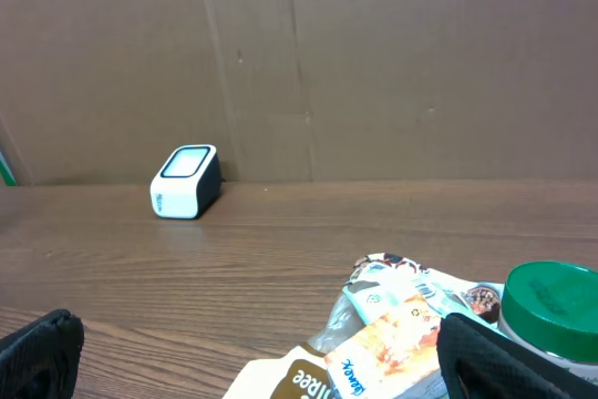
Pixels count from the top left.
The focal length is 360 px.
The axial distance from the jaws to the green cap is 4.0 inches.
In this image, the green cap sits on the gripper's right.
